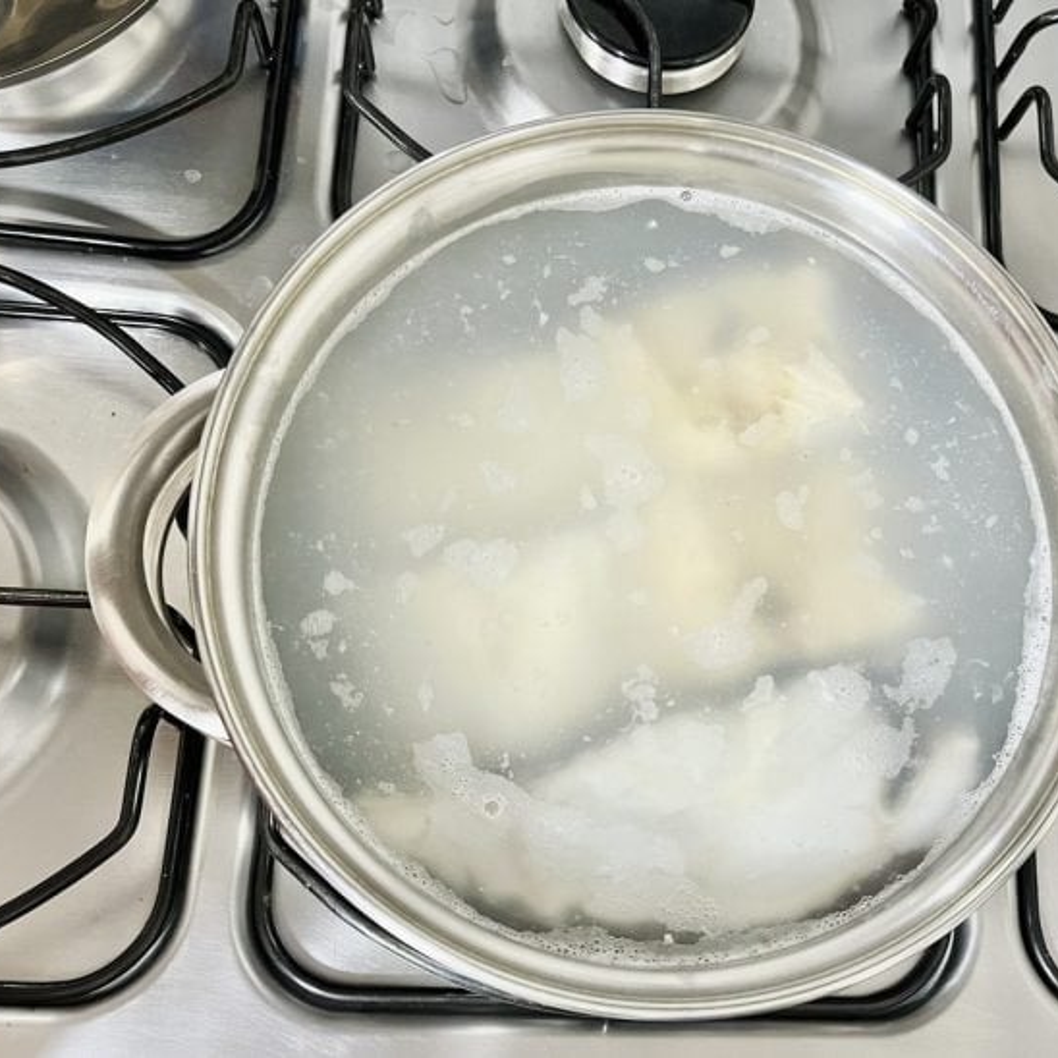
Q1. What's the end-to-end length of the black burner grate @ [491, 1006]?
A1. 23.1 cm.

Q2. farther from camera: the stainless steel pot or the pot rim?
A2. The stainless steel pot.

Q3. Can you measure the pot handle @ [139, 556] to the pot rim @ [640, 983]?
A3. 20.5 cm.

